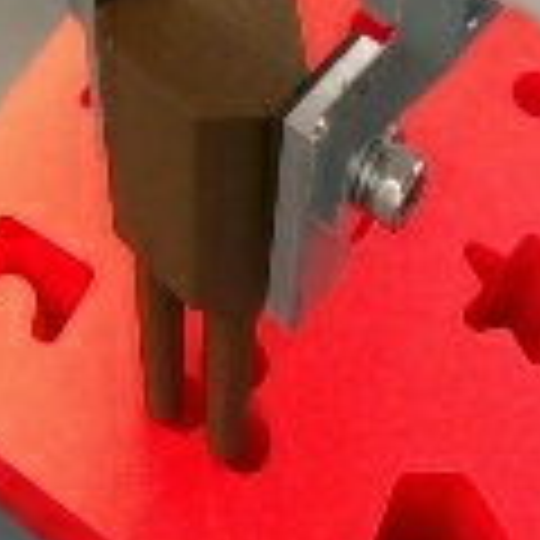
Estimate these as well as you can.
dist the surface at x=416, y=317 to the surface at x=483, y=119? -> around 7.1 cm
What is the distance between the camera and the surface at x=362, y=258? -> around 23.3 cm
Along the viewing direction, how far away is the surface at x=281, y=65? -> around 12.4 cm
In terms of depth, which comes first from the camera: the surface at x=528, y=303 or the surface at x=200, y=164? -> the surface at x=200, y=164
